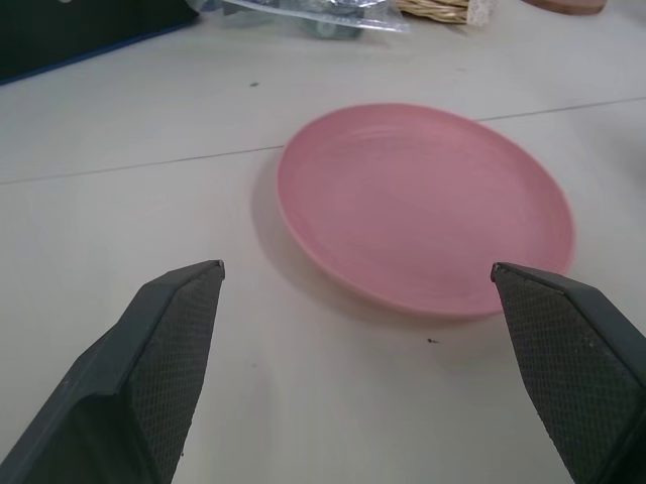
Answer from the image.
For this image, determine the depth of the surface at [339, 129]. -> 329 mm
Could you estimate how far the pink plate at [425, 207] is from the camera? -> 288 mm
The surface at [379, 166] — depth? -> 311 mm
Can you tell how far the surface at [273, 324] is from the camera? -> 221 mm
